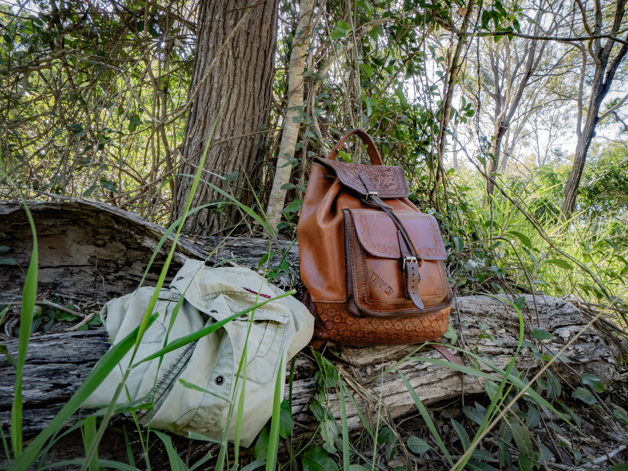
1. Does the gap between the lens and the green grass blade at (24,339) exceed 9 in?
yes
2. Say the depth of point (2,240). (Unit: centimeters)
94.4 cm, roughly.
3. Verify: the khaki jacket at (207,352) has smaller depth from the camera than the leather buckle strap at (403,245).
yes
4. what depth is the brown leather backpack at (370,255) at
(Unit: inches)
The brown leather backpack at (370,255) sits about 29.4 in away.
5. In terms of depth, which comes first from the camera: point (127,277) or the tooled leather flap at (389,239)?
the tooled leather flap at (389,239)
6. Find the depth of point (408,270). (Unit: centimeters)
Close to 74.1 cm.
